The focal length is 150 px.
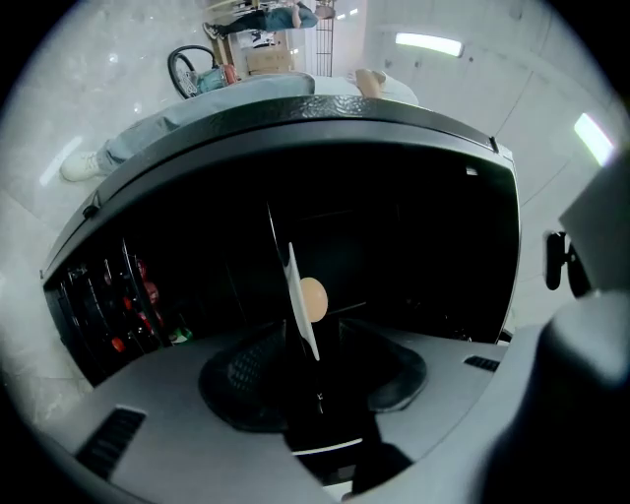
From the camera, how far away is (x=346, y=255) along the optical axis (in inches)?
15.12

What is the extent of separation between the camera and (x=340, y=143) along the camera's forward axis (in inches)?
2.61

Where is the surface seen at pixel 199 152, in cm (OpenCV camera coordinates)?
(-5.6, -4.8, 5.4)

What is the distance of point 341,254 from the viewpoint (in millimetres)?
382

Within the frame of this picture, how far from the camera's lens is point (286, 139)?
0.199ft

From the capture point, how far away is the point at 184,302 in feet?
1.083

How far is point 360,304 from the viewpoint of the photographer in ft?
1.335

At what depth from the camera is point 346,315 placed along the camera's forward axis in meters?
0.393

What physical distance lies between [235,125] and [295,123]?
0.096 feet

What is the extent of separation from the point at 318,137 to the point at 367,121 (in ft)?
0.099

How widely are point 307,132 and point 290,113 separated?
0.49 inches

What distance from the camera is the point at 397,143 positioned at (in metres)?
0.070

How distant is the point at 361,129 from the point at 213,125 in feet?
0.249

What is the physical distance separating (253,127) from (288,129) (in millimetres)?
17

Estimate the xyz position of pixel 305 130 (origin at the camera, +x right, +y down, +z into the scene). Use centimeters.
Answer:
(-0.4, -5.8, 6.1)

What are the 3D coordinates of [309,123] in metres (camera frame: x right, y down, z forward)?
(-0.002, -0.062, 0.060)

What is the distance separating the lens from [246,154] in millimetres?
60
